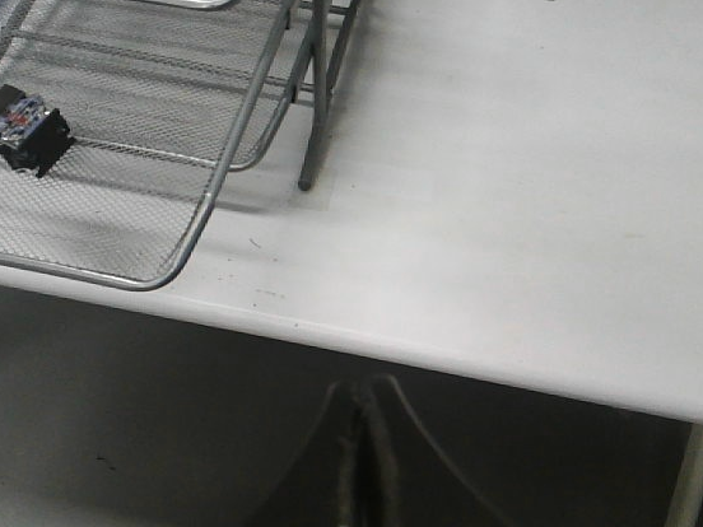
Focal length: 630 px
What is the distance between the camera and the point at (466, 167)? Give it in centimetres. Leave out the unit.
49
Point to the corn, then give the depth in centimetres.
Corn not found
